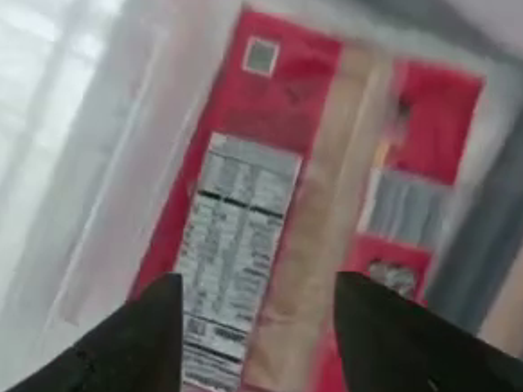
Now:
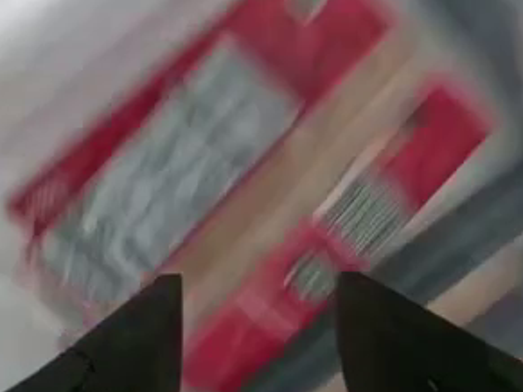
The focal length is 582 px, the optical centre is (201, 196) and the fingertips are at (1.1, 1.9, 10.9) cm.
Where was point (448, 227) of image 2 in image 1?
[500, 176]
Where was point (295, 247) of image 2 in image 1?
[357, 265]
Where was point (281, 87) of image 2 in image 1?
[276, 143]
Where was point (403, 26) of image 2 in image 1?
[353, 34]
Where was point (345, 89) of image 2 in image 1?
[331, 111]
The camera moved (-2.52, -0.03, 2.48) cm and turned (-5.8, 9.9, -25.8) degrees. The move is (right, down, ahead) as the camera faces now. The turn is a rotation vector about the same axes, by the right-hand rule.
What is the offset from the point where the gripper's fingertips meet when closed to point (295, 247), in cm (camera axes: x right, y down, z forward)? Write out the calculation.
Match in image 1: (357, 265)
Lens distortion: small
With the camera's turn undone = (357, 265) rotated by (5.8, -9.9, 25.8) degrees = (224, 243)
Disparity in x = 224 - 295 = -71 px
Pixels from centre = 224 - 201 = 23 px
Depth = (focal length * move right - pixels from centre * move ahead) / disparity = (582 * (-2.52) - 23 * 2.48) / (-71) = (-1466.64 - 57.04) / (-71) = -1523.68 / (-71) = 21.5 cm
Right of the camera = (x - centre x) * depth / focal length = (295 - 201) * 21.5 / 582 = 3.5 cm
Down from the camera = (y - centre y) * depth / focal length = (247 - 196) * 21.5 / 582 = 1.9 cm
From the fingertips = (right, down, depth) - fingertips = (3.5, 1.9, 21.5) - (1.1, 1.9, 10.9) = (2.4, 0.0, 10.6) cm
Would closing now pinch that exact spot? no
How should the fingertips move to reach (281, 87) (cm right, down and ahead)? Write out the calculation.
Match in image 1: (276, 143)
Lens distortion: small
With the camera's turn undone = (276, 143) rotated by (5.8, -9.9, 25.8) degrees = (207, 101)
Disparity in x = 207 - 281 = -74 px
Pixels from centre = 207 - 201 = 6 px
Depth = (focal length * move right - pixels from centre * move ahead) / disparity = (582 * (-2.52) - 6 * 2.48) / (-74) = (-1466.64 - 14.88) / (-74) = -1481.52 / (-74) = 20.0 cm
Right of the camera = (x - centre x) * depth / focal length = (281 - 201) * 20.0 / 582 = 2.7 cm
Down from the camera = (y - centre y) * depth / focal length = (87 - 196) * 20.0 / 582 = -3.7 cm
From the fingertips = (right, down, depth) - fingertips = (2.7, -3.7, 20.0) - (1.1, 1.9, 10.9) = (1.6, -5.6, 9.1) cm
Would closing now pinch that exact spot? no
